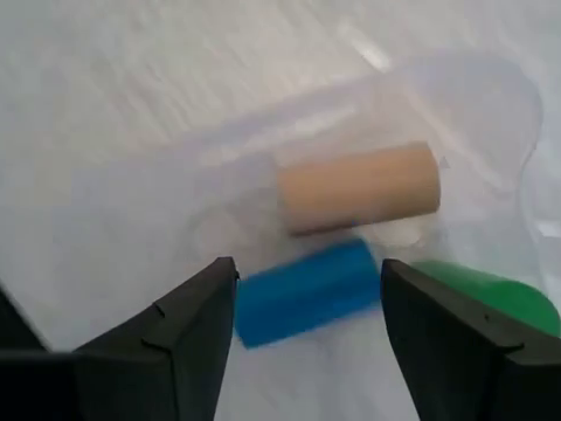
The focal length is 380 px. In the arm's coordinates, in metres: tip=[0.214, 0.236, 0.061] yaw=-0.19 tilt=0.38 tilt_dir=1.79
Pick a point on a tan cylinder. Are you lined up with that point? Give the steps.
Tan cylinder: pixel (376, 186)
Going straight down, the gripper lands at: (319, 254)
Error right in the picture ~ 0.021 m
Error up in the picture ~ 0.027 m
Picture right, in the arm's axes = (cos(yaw), sin(yaw)) = (cos(-0.19), sin(-0.19)) = (0.982, -0.189)
Picture up, in the arm's axes = (-sin(yaw), cos(yaw)) = (0.189, 0.982)
Move = error right * picture right + error up * picture up = 0.021 * (0.982, -0.189) + 0.027 * (0.189, 0.982) = (0.026, 0.023) m
Goal = tip + move = (0.214, 0.236) + (0.026, 0.023) = (0.240, 0.259) m
Distance to move = sqrt(0.026**2 + 0.023**2) = 0.035 m
Lined up (within 0.02 m)? 0.035 >= 0.02, so no
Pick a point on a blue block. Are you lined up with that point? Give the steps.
Blue block: pixel (309, 291)
Going straight down, the gripper lands at: (319, 254)
Error right in the picture ~ -0.003 m
Error up in the picture ~ -0.014 m
Picture right, in the arm's axes = (cos(yaw), sin(yaw)) = (cos(-0.19), sin(-0.19)) = (0.982, -0.189)
Picture up, in the arm's axes = (-sin(yaw), cos(yaw)) = (0.189, 0.982)
Move = error right * picture right + error up * picture up = -0.003 * (0.982, -0.189) + (-0.014) * (0.189, 0.982) = (-0.006, -0.013) m
Goal = tip + move = (0.214, 0.236) + (-0.006, -0.013) = (0.208, 0.223) m
Distance to move = sqrt((-0.006)**2 + (-0.013)**2) = 0.014 m
Lined up (within 0.02 m)? 0.014 < 0.02, so yes
